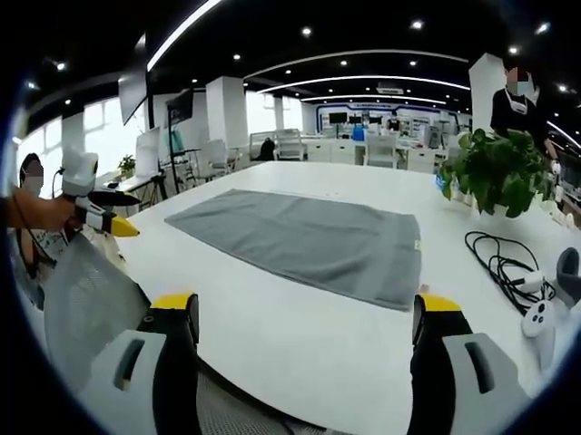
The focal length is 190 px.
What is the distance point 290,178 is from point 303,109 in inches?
254.51

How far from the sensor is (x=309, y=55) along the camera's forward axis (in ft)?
10.919

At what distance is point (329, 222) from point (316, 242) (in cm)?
9.5

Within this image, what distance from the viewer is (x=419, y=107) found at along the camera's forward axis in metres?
5.164

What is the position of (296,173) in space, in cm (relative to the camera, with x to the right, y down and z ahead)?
(-2.3, -20.1, 98.6)

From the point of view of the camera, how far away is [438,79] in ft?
10.521

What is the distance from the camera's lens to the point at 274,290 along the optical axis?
285 mm

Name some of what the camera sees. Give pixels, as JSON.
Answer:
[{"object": "coiled black cable", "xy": [497, 258]}]

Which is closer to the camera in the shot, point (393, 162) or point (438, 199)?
point (438, 199)

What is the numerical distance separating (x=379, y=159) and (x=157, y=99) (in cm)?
535.4

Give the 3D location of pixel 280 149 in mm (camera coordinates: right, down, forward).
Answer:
(-337, -1059, 3141)

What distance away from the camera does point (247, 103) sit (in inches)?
209.70

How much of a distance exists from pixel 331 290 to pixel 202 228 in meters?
0.382

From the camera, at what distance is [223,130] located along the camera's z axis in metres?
4.067

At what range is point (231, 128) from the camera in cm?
423.4

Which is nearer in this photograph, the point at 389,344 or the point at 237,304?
the point at 389,344

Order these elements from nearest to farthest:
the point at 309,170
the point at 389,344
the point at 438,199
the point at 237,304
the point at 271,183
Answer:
the point at 389,344 → the point at 237,304 → the point at 438,199 → the point at 271,183 → the point at 309,170

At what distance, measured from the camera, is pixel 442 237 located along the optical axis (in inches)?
14.55
